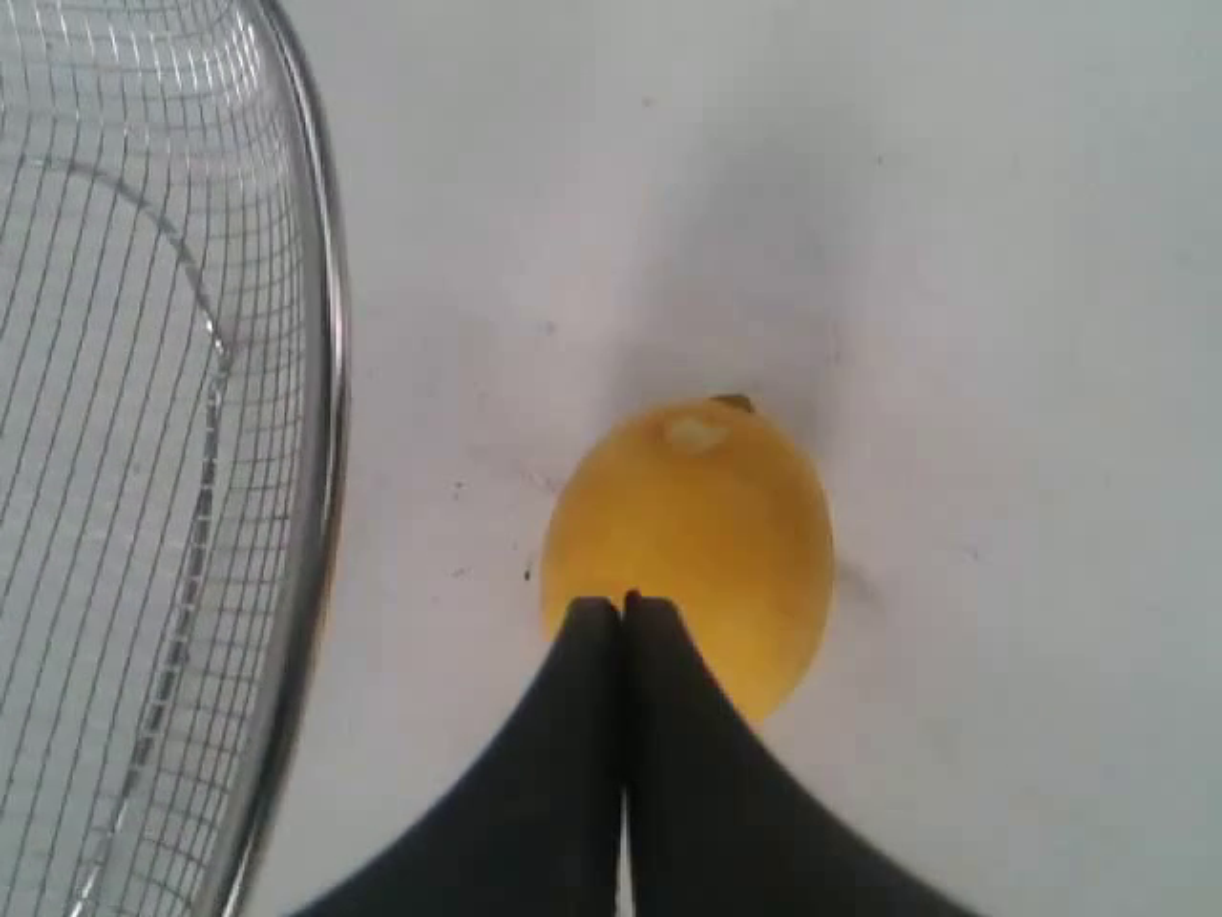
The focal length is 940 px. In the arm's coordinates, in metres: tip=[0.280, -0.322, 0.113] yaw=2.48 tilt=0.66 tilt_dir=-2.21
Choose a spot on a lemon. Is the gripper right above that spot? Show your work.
Lemon: pixel (695, 526)
Spot straight below the gripper: (620, 686)
Error right in the picture: about 0.013 m
Error up in the picture: about 0.025 m
Picture right, in the arm's axes = (cos(yaw), sin(yaw)) = (cos(2.48), sin(2.48)) = (-0.789, 0.614)
Picture up, in the arm's axes = (-sin(yaw), cos(yaw)) = (-0.614, -0.789)
Move = error right * picture right + error up * picture up = 0.013 * (-0.789, 0.614) + 0.025 * (-0.614, -0.789) = (-0.026, -0.012) m
Goal = tip + move = (0.280, -0.322) + (-0.026, -0.012) = (0.254, -0.334) m
Length of the move = sqrt((-0.026)^2 + (-0.012)^2) = 0.029 m
Lined up (within 0.02 m)? 0.029 >= 0.02, so no
